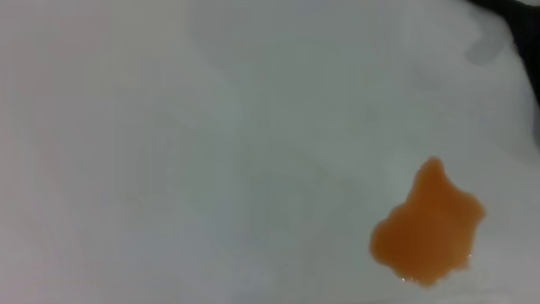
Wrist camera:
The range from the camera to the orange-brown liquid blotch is 281 mm.
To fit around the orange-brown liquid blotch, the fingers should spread 38 mm.
